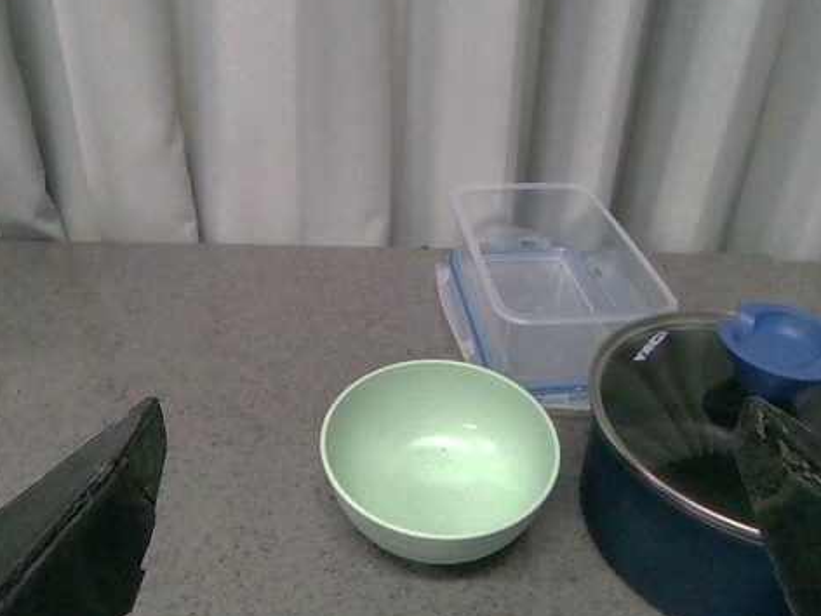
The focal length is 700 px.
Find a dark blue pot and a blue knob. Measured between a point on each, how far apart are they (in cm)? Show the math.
Dark blue pot: pixel (693, 547), depth ~ 32.4 cm
Blue knob: pixel (783, 345), depth ~ 34.3 cm
Offset across the image ~ 10.7 cm
Depth offset = 34.3 - 32.4 = 1.9 cm
Distance = sqrt(offset across the image**2 + depth offset**2) = sqrt(10.7**2 + 1.9**2) = 10.9 cm
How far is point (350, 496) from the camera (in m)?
0.391
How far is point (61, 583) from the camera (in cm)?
7.4
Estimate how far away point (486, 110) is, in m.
0.625
